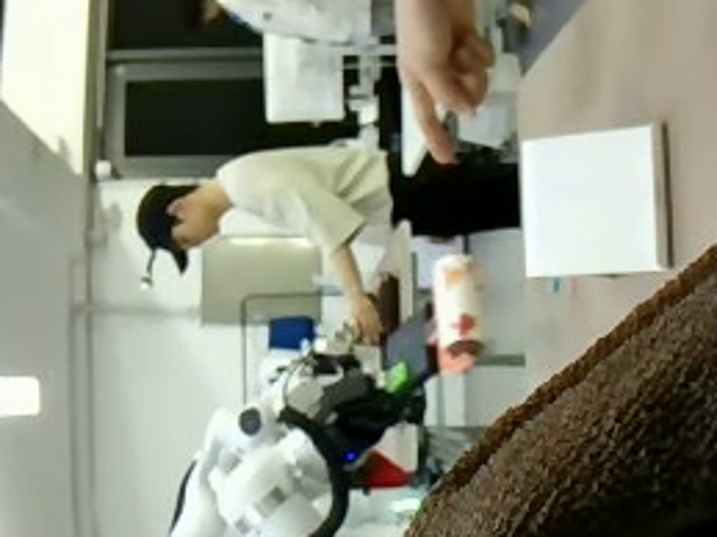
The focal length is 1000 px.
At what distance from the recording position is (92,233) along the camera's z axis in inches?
236.17

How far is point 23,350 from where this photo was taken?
489.5 cm

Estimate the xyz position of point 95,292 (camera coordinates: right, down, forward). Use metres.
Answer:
(-1.579, 0.126, 5.957)

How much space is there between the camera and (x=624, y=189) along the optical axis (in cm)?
73.4

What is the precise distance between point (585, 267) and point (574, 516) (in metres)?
0.65

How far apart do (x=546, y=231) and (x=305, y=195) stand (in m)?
1.94

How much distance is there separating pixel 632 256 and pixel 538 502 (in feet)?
2.10

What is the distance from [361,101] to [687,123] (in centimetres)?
453.1

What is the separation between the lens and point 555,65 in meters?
1.03

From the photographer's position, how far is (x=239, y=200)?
271.8 cm

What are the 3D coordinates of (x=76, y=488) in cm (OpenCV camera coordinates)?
(-164.3, 124.8, 561.6)

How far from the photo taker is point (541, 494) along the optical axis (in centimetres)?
11.7

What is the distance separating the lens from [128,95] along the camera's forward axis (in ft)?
20.41

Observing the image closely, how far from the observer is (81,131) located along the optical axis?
18.740 feet

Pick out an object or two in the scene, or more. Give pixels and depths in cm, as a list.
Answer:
- cloth (712, 477): 11.6 cm
